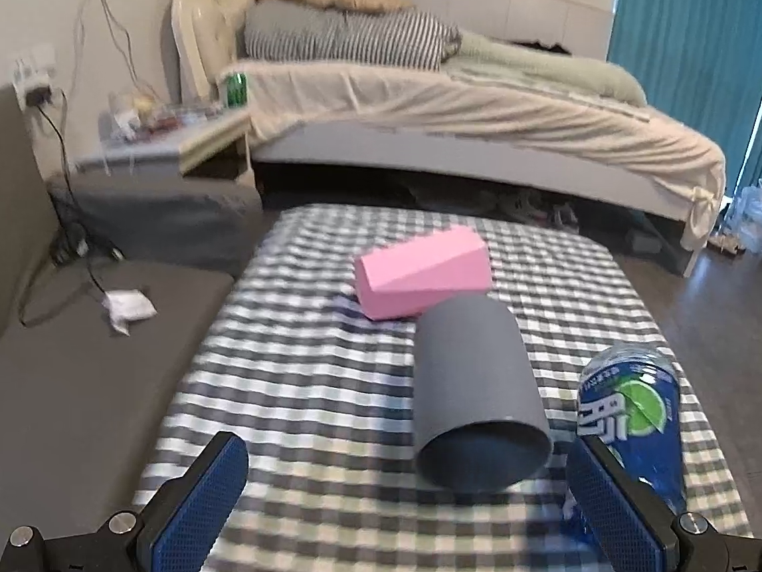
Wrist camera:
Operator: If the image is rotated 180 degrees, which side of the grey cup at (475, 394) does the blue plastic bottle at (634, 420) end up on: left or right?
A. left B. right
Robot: A
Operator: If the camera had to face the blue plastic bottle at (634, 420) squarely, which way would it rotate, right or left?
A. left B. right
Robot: B
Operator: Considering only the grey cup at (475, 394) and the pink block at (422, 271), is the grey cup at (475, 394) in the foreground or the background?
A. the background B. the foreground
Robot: B
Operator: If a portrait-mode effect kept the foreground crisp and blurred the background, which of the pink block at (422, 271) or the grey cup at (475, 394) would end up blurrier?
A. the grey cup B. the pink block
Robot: B
